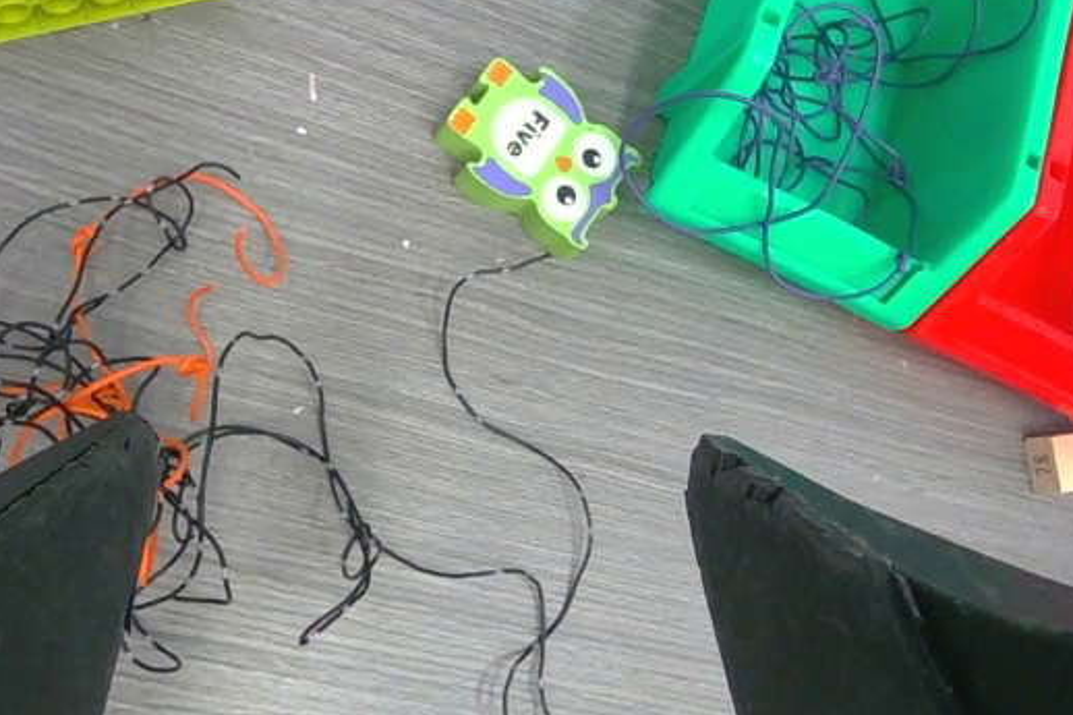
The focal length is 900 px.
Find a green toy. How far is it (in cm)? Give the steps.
Position in the image: (539, 173)
Edge pixels: (462, 100), (612, 207)
Size in pixels = sqrt((612 - 462)^2 + (207 - 100)^2) = 184 px
Actual size ≈ 6.8 cm
Depth = focal length * actual size / size in pixels = 900 * 6.8 / 184 = 33.3 cm
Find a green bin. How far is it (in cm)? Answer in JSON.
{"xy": [966, 125], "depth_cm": 34.8}
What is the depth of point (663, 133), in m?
0.346
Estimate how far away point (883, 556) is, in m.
0.089
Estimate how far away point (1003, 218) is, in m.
0.316
